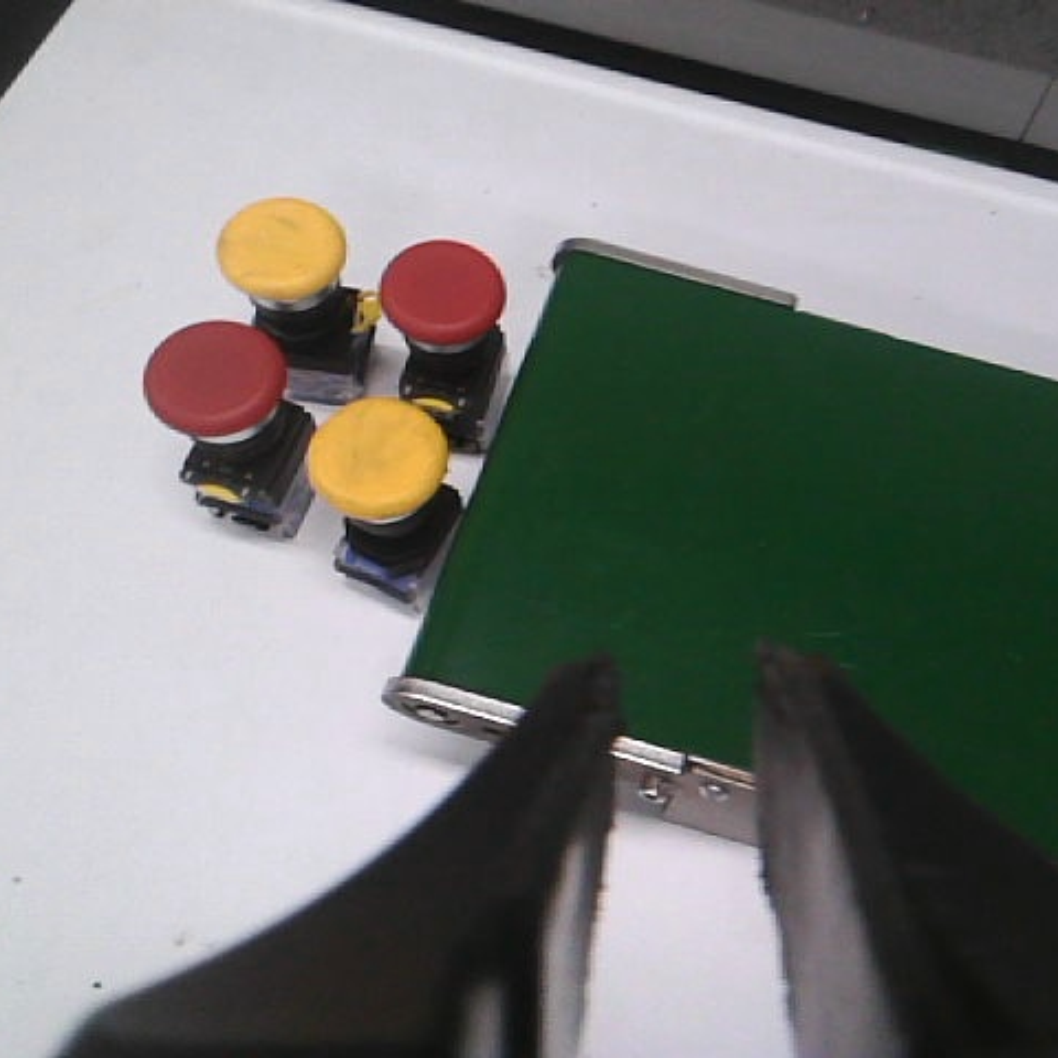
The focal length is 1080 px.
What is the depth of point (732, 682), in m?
0.291
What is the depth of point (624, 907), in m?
0.327
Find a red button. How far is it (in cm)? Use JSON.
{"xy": [212, 380], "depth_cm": 30.5}
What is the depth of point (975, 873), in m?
0.076
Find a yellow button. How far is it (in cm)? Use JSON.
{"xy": [281, 247], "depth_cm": 32.9}
